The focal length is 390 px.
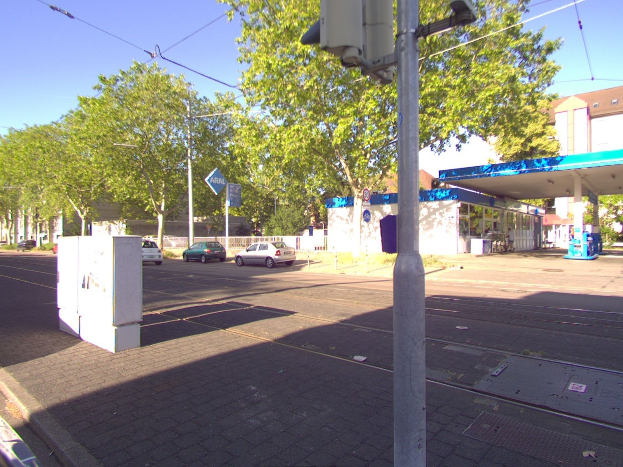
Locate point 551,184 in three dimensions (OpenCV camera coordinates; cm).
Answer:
(1536, -306, 2519)

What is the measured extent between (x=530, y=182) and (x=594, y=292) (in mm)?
15394

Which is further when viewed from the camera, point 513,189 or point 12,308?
point 513,189

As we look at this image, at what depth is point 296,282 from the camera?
12467 millimetres

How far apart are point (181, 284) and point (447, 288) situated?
796 cm

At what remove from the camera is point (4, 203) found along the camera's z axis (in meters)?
59.6

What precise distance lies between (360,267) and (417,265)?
9.21 feet

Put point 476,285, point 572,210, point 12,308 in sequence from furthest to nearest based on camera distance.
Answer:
point 572,210 > point 476,285 > point 12,308

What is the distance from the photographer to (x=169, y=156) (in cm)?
3334

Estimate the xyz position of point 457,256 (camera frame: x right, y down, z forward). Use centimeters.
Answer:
(823, 125, 2205)

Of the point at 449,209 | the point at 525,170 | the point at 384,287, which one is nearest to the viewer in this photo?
the point at 384,287

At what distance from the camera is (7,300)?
900 cm

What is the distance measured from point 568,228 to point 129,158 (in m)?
48.9

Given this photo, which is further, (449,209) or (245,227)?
(245,227)

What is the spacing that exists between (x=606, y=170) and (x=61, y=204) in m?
51.5

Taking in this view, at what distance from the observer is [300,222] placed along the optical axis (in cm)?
3421

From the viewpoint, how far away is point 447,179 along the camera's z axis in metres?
23.1

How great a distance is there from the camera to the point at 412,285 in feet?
41.4

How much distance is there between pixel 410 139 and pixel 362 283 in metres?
11.2

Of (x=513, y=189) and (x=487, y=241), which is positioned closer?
(x=487, y=241)

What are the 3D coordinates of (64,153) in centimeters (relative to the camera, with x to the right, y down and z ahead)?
(-2405, -755, 3739)

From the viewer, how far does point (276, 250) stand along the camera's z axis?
69.1ft

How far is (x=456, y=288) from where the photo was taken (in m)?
11.6
